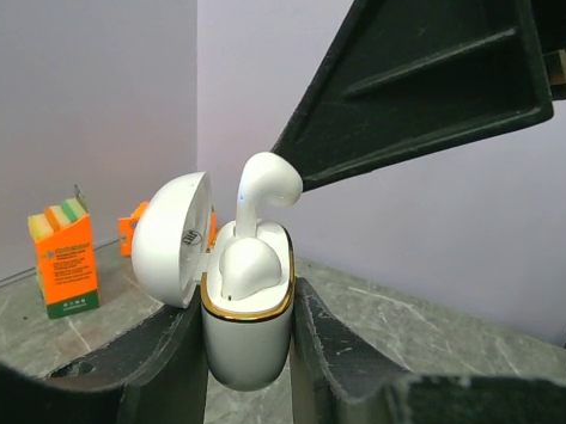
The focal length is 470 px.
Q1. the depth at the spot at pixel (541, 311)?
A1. 67.4 centimeters

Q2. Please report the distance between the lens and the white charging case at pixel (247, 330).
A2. 10.4 centimeters

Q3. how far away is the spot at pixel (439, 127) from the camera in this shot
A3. 13.9 centimeters

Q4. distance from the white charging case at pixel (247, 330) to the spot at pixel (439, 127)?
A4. 8.2 centimeters

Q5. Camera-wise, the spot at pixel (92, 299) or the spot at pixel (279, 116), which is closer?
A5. the spot at pixel (92, 299)

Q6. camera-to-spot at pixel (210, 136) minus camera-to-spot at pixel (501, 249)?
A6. 25.1 centimeters

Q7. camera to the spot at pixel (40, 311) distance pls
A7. 62.5 centimeters

